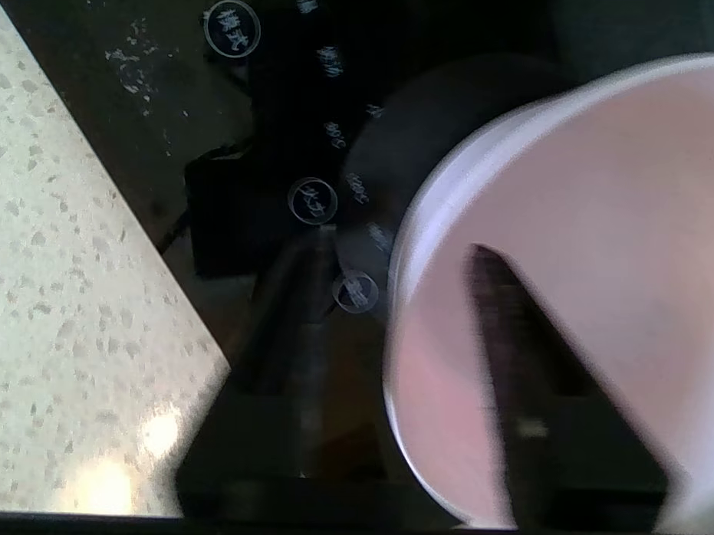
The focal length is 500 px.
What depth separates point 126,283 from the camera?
15.6cm

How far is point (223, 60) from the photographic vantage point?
13.6 centimetres

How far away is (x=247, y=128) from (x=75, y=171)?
51mm

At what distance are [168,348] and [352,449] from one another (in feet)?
0.26

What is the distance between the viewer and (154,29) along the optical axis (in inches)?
5.13

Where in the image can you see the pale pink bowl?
(626, 218)

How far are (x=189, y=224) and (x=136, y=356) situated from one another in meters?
0.05

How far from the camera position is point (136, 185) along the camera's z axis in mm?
145

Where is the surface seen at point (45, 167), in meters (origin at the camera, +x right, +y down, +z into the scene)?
(-0.089, -0.029, 0.140)

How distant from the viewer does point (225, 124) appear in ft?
0.47

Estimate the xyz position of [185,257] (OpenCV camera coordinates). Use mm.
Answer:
(-53, -3, 154)

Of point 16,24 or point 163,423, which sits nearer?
point 16,24

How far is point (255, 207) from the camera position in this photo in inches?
5.97

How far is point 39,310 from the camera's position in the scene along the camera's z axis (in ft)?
0.50

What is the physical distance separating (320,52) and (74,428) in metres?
0.15

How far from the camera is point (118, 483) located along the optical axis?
0.18 m
